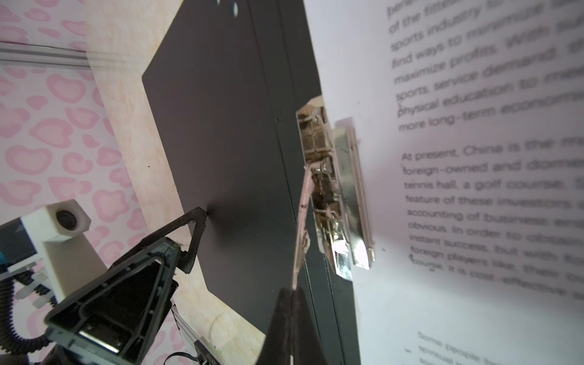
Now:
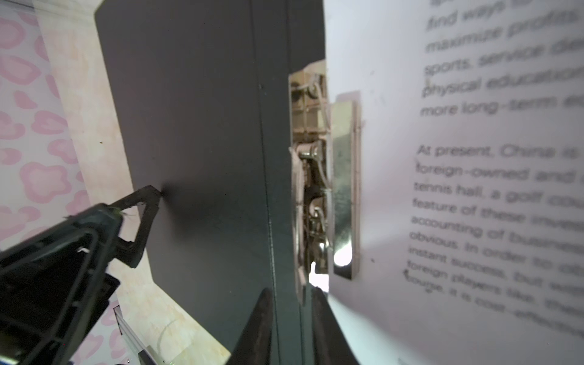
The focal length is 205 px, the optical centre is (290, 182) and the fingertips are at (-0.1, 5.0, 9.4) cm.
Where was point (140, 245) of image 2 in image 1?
[192, 254]
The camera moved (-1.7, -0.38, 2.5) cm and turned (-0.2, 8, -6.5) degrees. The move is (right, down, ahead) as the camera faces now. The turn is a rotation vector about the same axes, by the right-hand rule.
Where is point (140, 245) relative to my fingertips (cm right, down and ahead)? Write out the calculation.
In image 1: (192, 254)
Lens distortion: small
Without the rotation = (192, 254) rotated by (0.2, -8, 6.5) degrees = (146, 245)
Parallax in x = 146 - 140 = 6 px, too small to triangulate
Estimated depth ~ 20.2 cm
Right of the camera ~ -14.8 cm
Down from the camera ~ 5.8 cm
Offset = (right, down, depth) - fingertips = (-14.8, 5.8, 20.2) - (-0.1, 5.0, 9.4) = (-14.7, 0.8, 10.8) cm
Between the fingers? no
